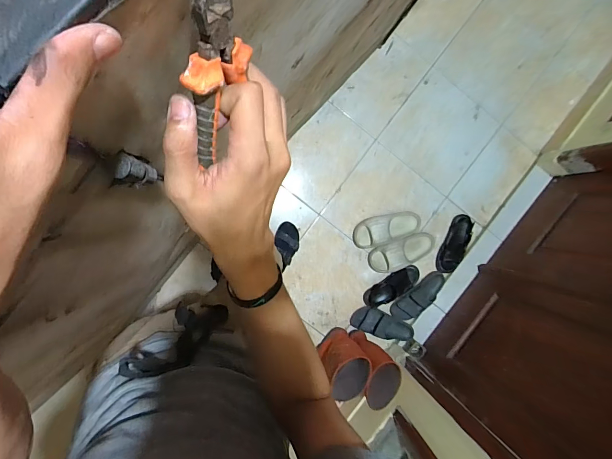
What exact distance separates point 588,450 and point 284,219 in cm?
115.8

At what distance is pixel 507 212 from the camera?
169.0cm

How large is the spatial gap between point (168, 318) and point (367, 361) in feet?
2.726

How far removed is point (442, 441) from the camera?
3.563 feet

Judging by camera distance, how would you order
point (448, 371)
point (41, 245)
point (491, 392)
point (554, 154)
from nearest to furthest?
1. point (41, 245)
2. point (491, 392)
3. point (448, 371)
4. point (554, 154)

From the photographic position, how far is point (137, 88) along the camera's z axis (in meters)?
0.218

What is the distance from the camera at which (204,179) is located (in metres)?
0.251

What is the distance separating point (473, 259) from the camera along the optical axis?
5.505ft

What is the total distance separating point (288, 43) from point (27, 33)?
31.2cm

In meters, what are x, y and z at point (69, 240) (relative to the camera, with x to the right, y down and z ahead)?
(-0.204, 0.010, 0.300)

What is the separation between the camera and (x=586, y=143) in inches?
59.82

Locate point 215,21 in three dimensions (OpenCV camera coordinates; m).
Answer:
(-0.050, -0.116, 0.198)

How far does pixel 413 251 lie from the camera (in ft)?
5.130

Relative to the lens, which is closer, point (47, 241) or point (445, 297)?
point (47, 241)

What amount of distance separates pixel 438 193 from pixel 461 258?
12.53 inches

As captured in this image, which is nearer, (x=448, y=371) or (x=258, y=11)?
(x=258, y=11)

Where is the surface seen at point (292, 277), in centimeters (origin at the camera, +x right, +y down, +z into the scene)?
(-6.1, 20.9, 155.6)

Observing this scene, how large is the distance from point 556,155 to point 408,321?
3.255 feet

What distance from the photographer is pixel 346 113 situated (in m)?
1.564

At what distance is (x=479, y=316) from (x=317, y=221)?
2.520 feet

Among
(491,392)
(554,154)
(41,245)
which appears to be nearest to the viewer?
(41,245)

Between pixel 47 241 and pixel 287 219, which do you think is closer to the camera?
pixel 47 241

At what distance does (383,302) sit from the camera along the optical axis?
1.610 m
